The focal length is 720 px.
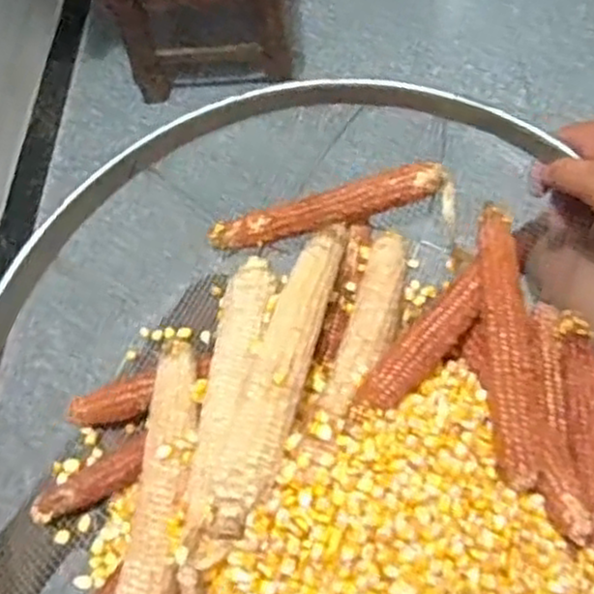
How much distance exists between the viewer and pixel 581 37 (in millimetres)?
1204

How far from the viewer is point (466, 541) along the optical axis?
17.64 inches

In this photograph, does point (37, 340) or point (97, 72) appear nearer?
point (37, 340)

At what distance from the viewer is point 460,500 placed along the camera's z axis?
46.0cm

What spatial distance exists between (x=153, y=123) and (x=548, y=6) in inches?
29.09

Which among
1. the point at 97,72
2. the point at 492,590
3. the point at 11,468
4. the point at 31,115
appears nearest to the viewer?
the point at 492,590

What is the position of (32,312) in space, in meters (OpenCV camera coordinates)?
(-0.383, 0.018, 1.081)

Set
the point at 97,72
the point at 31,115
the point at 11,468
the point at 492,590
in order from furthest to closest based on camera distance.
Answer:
the point at 97,72 → the point at 31,115 → the point at 11,468 → the point at 492,590

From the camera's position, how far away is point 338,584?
44.7cm

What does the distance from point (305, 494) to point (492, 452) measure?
0.418 feet

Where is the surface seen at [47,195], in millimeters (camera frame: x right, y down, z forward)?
(-404, -169, 1185)

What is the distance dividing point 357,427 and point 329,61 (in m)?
0.897

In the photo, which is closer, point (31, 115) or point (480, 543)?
point (480, 543)

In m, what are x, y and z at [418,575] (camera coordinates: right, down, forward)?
(0.071, 0.159, 0.440)

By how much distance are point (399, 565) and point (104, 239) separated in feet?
2.681

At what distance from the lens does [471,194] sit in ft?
3.645

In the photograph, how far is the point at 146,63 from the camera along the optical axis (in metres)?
1.190

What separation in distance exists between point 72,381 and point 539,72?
2.903 ft

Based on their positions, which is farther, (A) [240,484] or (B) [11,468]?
(B) [11,468]

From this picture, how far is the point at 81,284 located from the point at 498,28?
0.822 meters

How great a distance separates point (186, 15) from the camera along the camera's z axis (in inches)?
43.63

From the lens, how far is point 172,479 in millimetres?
505

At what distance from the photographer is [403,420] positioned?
19.18 inches
